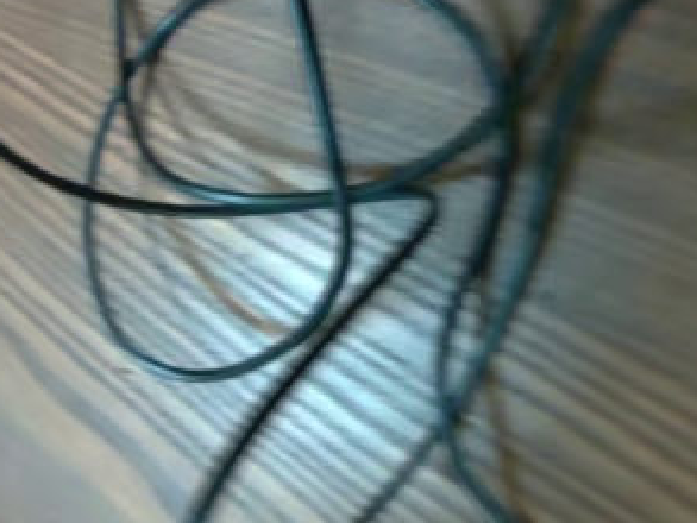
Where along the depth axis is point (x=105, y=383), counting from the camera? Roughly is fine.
27 cm

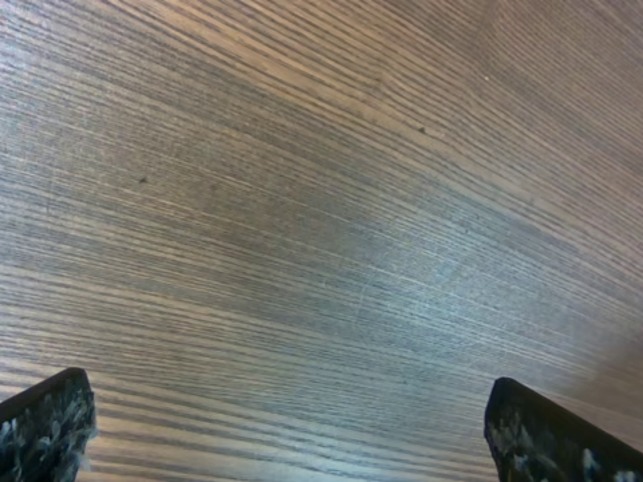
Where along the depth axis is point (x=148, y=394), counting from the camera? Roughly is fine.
16 cm

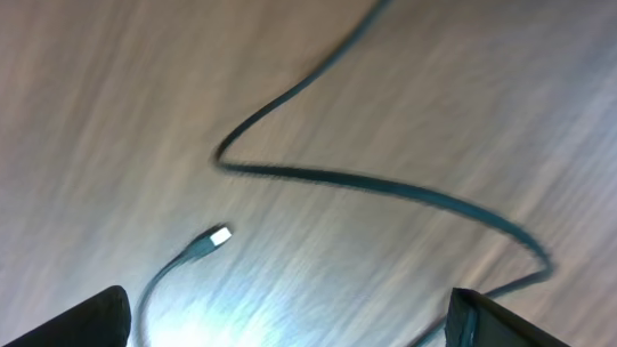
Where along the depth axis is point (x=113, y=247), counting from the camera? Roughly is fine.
26 cm

